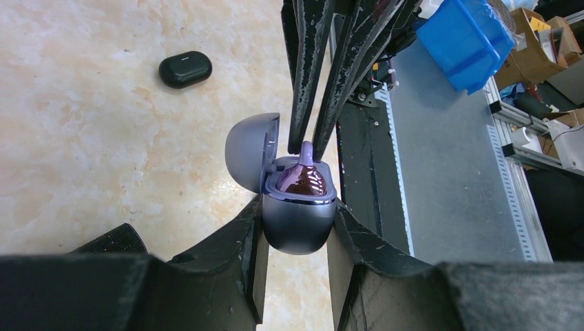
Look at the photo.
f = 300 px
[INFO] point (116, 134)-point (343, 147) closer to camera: point (116, 134)
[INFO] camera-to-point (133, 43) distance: 35.6 cm
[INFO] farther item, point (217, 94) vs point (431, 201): point (431, 201)
